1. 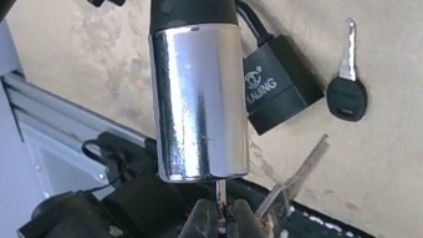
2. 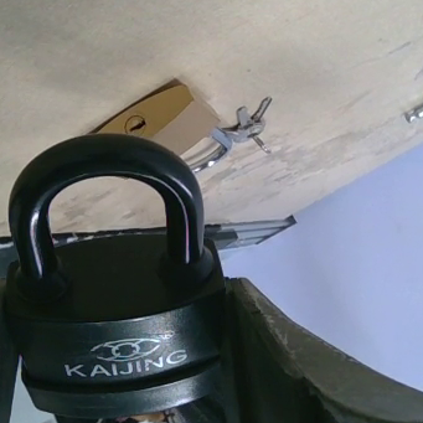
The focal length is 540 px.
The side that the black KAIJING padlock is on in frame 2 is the left.
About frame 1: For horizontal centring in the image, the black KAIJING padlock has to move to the left.
